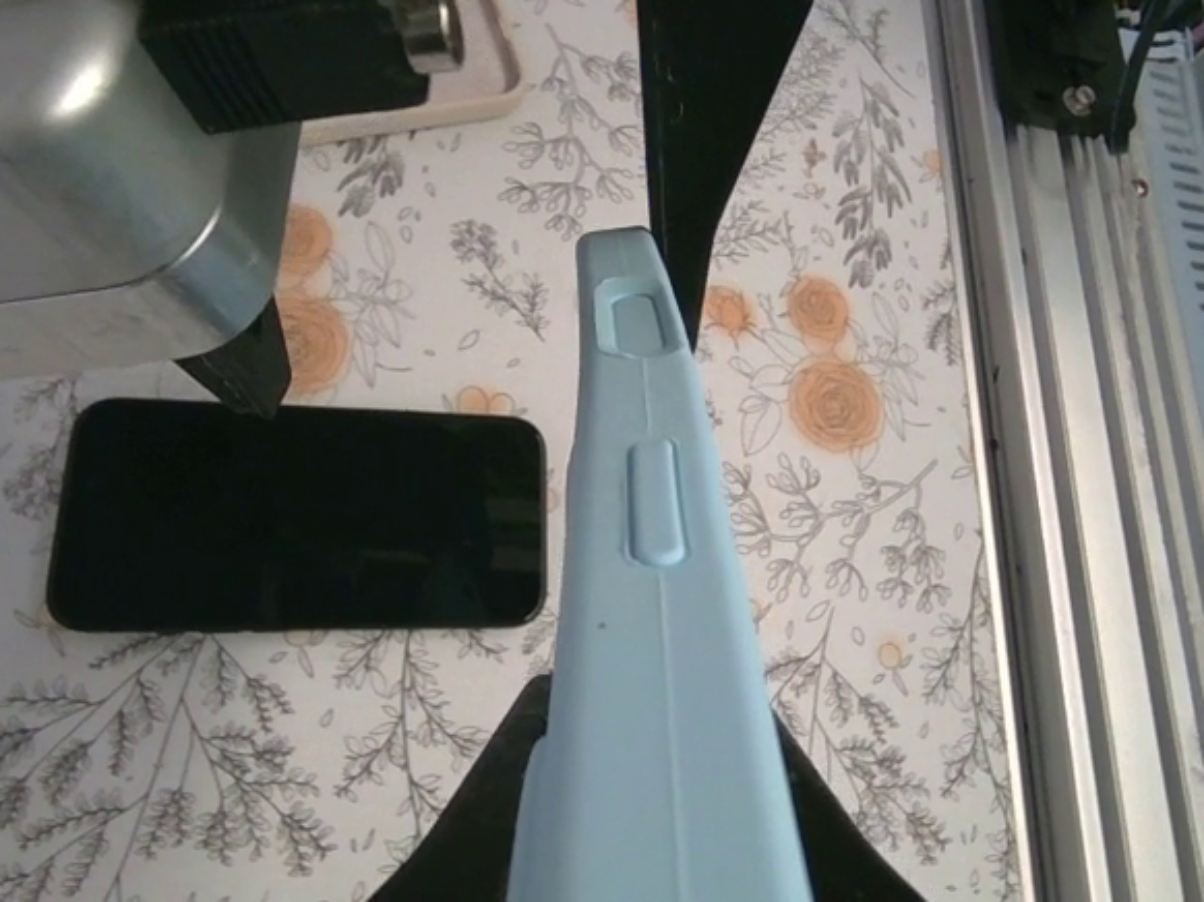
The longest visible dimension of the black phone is 0.15 meters.
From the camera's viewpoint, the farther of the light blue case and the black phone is the black phone.
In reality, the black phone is 0.07 meters wide.
